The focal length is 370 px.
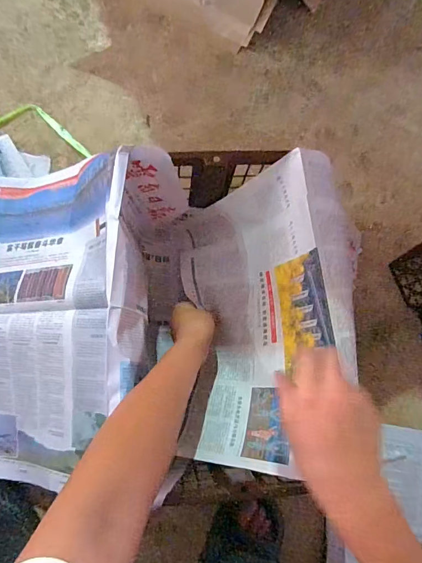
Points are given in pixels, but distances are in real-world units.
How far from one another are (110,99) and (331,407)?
28.35 inches

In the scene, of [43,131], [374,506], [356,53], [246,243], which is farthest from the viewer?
[356,53]

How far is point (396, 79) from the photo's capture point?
0.87m

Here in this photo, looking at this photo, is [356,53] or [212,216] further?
[356,53]

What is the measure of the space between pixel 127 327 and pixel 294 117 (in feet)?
1.95

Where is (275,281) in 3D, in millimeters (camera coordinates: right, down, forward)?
(98, 1, 587)

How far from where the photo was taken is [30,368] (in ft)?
1.82

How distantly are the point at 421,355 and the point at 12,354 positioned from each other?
0.74 metres

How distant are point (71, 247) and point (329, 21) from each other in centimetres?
74.9

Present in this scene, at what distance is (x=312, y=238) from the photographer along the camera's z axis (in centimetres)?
52.0

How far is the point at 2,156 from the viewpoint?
704mm

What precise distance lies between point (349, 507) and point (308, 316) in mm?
250

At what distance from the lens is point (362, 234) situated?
0.78 meters

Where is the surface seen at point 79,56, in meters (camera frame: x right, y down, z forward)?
(-0.275, -0.465, 0.789)

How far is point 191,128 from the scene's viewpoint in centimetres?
78.2

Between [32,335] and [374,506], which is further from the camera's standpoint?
[32,335]

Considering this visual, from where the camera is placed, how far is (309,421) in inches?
13.50

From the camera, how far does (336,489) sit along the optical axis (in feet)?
1.09

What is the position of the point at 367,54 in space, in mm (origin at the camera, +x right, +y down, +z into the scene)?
(335, -488, 869)

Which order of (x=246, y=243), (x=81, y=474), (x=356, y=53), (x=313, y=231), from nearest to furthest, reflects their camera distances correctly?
(x=81, y=474)
(x=313, y=231)
(x=246, y=243)
(x=356, y=53)

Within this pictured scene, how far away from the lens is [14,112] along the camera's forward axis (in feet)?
2.40
